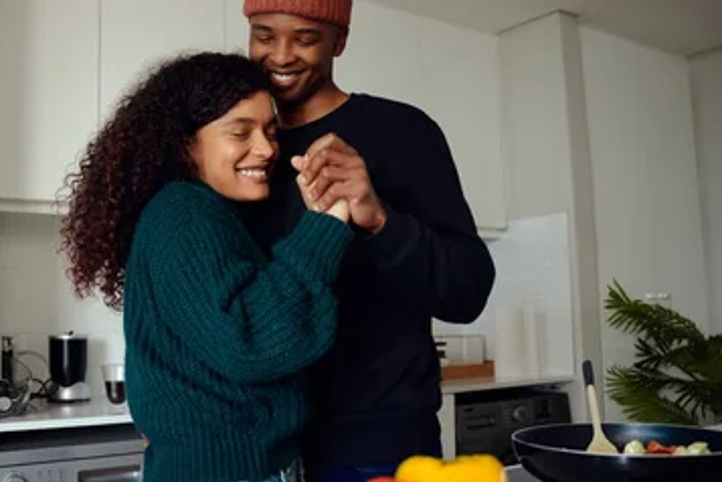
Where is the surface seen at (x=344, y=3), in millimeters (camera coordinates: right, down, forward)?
(-26, -367, 1303)

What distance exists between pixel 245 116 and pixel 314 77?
0.75 feet

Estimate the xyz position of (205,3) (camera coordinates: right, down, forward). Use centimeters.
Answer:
(-53, -81, 281)

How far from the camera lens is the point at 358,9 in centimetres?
327

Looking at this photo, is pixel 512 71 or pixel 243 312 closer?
pixel 243 312

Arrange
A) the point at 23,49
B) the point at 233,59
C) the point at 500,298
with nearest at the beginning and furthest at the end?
1. the point at 233,59
2. the point at 23,49
3. the point at 500,298

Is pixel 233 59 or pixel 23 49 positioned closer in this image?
pixel 233 59

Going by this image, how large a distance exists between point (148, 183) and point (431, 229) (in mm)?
415

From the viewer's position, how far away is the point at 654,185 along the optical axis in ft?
13.7

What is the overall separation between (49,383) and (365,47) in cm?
171

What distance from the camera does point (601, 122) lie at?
3916 mm

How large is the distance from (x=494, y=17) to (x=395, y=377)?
2717 mm

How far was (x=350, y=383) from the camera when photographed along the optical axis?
1204 millimetres

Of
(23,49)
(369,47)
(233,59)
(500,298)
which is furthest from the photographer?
(500,298)

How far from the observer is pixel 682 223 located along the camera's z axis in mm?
4344

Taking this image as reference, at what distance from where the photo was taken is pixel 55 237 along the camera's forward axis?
107 inches

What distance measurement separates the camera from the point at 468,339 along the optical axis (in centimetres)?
363

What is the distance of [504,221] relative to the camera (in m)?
3.78

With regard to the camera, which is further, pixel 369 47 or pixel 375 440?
pixel 369 47

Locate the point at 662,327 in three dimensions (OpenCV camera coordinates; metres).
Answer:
(1.28, 0.37, 3.77)

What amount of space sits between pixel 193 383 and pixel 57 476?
1292mm

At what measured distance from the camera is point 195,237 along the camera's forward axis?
913 millimetres

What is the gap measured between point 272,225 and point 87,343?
170 cm
